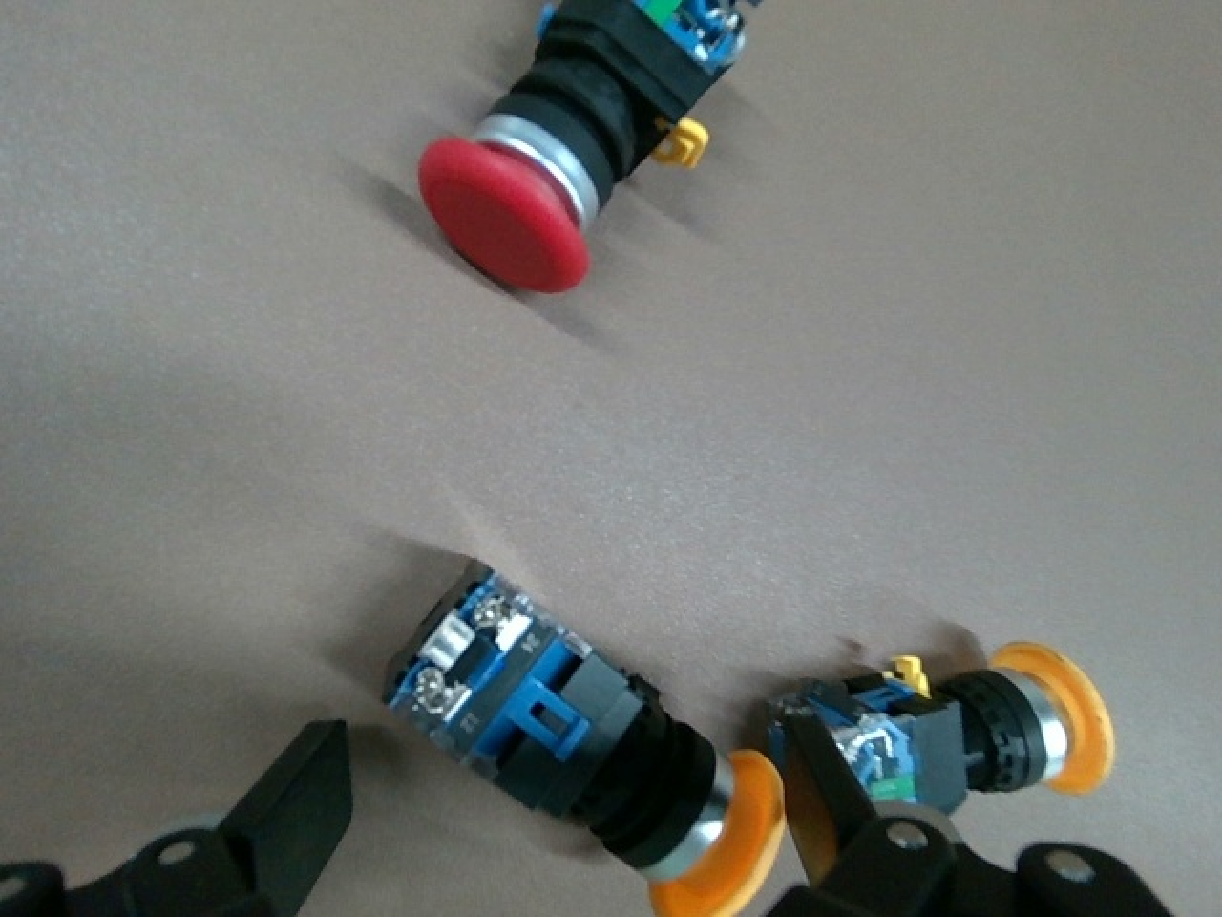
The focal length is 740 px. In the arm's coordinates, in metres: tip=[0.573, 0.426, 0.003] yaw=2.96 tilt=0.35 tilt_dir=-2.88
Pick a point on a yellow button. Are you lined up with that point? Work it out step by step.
Yellow button: at (554, 723)
Where the gripper would land: (566, 730)
Gap right in the image ≈ -0.010 m
Gap up in the image ≈ 0.012 m
Image right, in the arm's axes = (cos(yaw), sin(yaw)) = (cos(2.96), sin(2.96)) = (-0.984, 0.181)
Image up, in the arm's axes = (-sin(yaw), cos(yaw)) = (-0.181, -0.984)
Move = gap right × image right + gap up × image up = -0.010 × (-0.984, 0.181) + 0.012 × (-0.181, -0.984) = (0.008, -0.014) m
New position = tip + move = (0.573, 0.426) + (0.008, -0.014) = (0.581, 0.412) m
Length of the move = √(0.008² + (-0.014)²) = 0.016 m
Lined up (within 0.02 m)? 0.016 < 0.02, so yes
